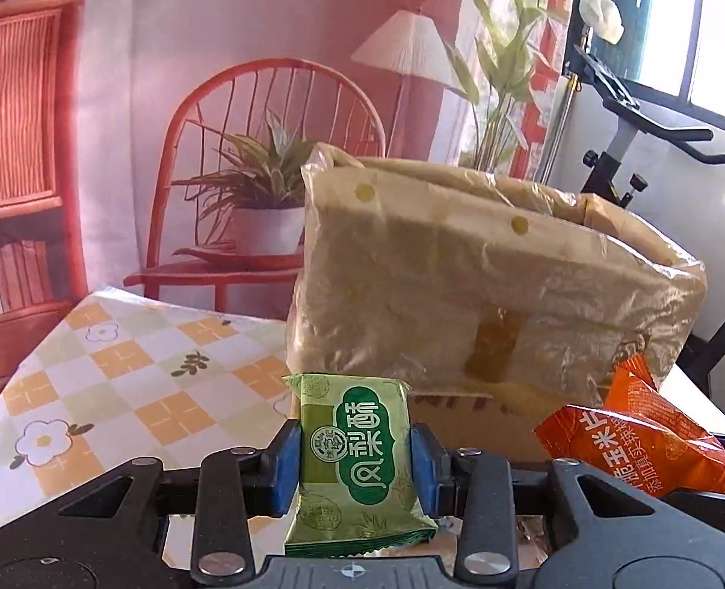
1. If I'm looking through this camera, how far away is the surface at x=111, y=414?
about 346 millimeters
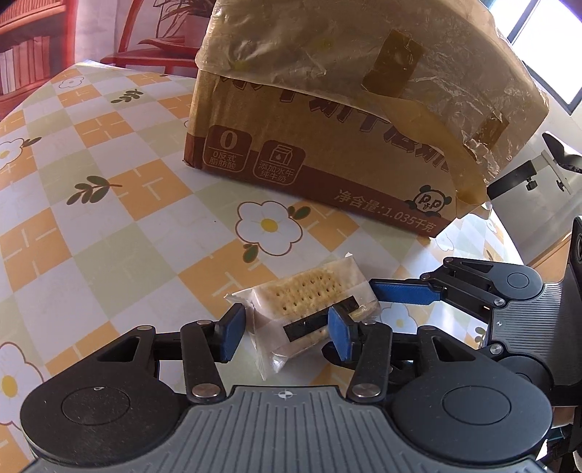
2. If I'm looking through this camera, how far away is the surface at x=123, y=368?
about 62 millimeters
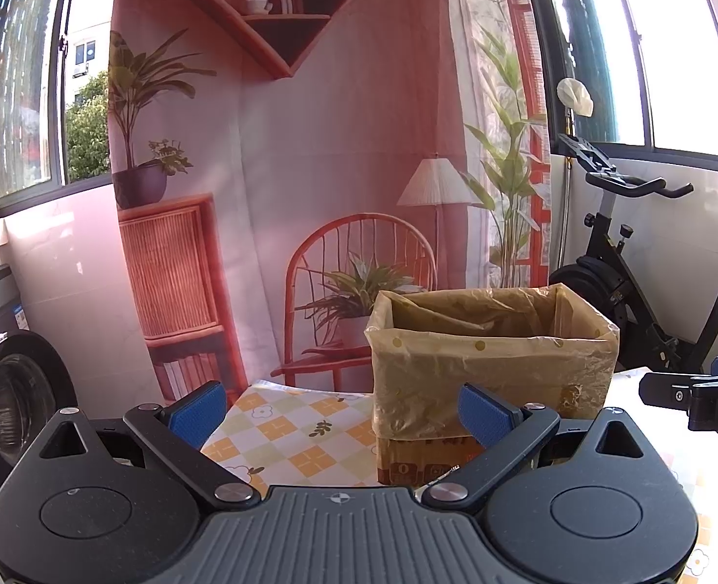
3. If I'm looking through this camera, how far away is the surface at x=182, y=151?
about 629 millimeters
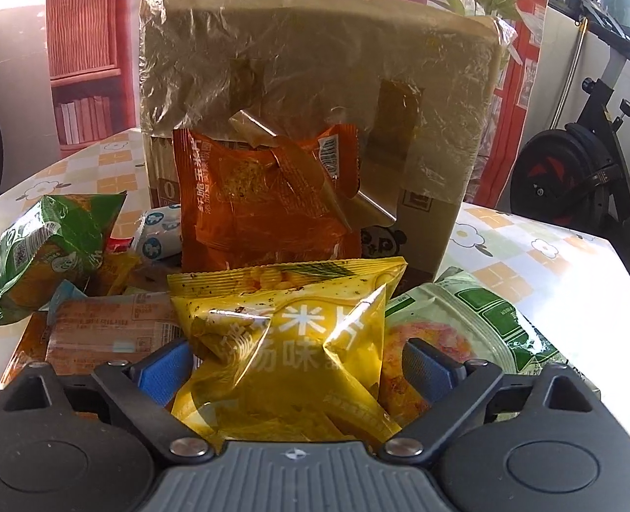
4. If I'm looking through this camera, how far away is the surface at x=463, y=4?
about 666 millimeters
